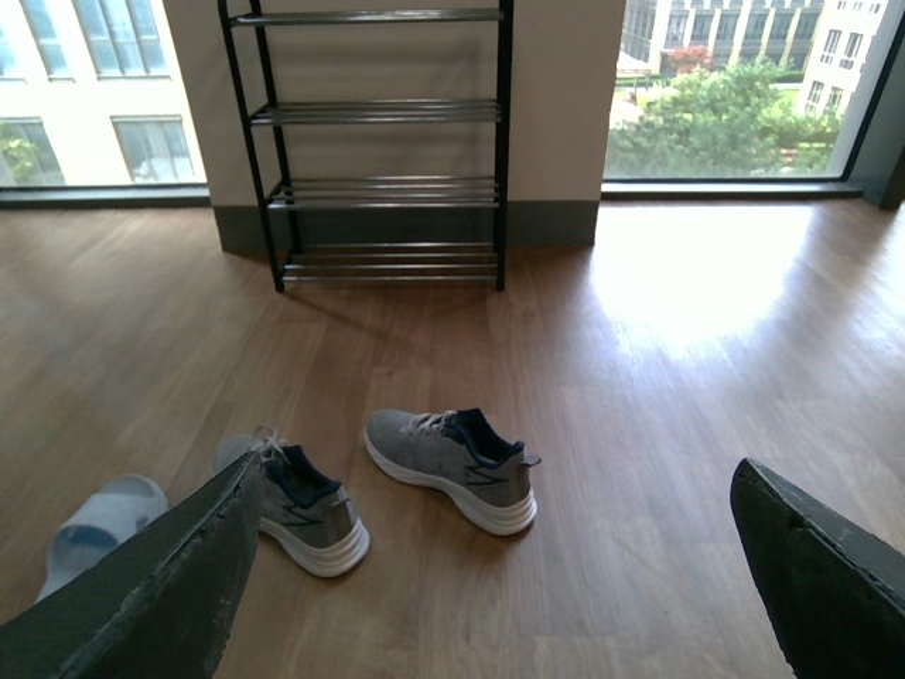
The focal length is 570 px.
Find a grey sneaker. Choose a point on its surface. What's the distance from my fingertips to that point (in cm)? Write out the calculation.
Where the fingertips would meet: pixel (497, 473), depth ≈ 10.0 cm
Grey sneaker: pixel (450, 451), depth ≈ 68.3 cm
Ahead = object depth - fingertip depth = 68.3 - 10.0 = 58.3 cm
Right of the fingertips ≈ -1.1 cm
Down from the fingertips ≈ 10.5 cm
Straight-line distance = √(ahead² + right² + down²) = √(58.3² + (-1.1)² + 10.5²) = 59.2 cm
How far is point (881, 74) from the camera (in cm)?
148.5
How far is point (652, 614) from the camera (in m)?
0.614
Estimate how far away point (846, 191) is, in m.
1.634
